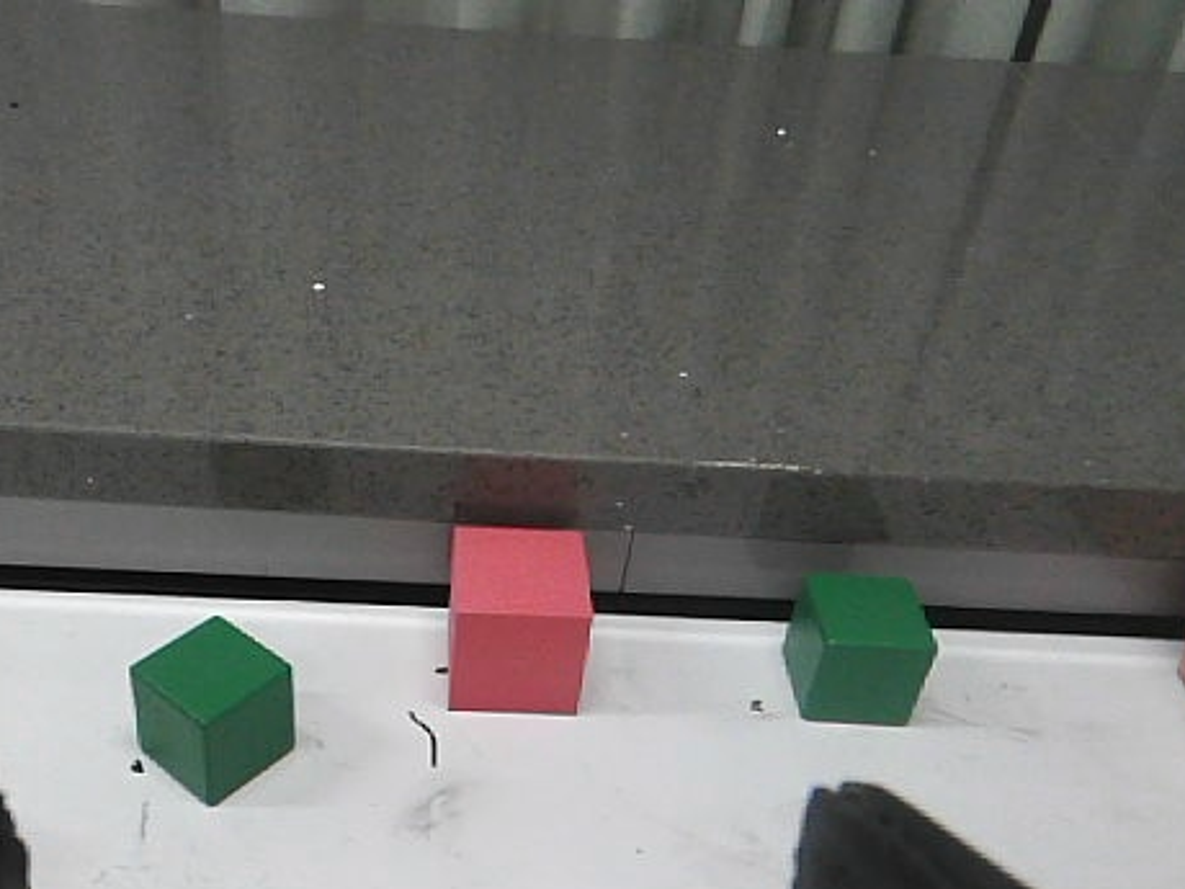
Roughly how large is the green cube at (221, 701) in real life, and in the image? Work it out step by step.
True size: about 7.0 cm
Edge pixels: (148, 753), (281, 660)
Apparent size = sqrt((281 - 148)^2 + (753 - 660)^2) = 162 px
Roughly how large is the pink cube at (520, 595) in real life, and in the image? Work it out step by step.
True size: about 8.1 cm
Edge pixels: (517, 709), (523, 529)
Apparent size = sqrt((523 - 517)^2 + (709 - 529)^2) = 180 px
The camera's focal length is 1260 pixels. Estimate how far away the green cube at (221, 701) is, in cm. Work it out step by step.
Depth = focal length * true size / apparent size = 1260 * 7.0 / 162 = 54.4 cm
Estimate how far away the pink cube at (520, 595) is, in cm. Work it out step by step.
Depth = focal length * true size / apparent size = 1260 * 8.1 / 180 = 56.7 cm
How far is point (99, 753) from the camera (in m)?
0.542
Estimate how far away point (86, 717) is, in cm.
55.8
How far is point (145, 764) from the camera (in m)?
0.538
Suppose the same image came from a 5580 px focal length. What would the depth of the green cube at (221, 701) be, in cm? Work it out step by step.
Depth = focal length * true size / apparent size = 5580 * 7.0 / 162 = 241.1 cm
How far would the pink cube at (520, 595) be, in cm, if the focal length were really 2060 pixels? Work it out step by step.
Depth = focal length * true size / apparent size = 2060 * 8.1 / 180 = 92.7 cm
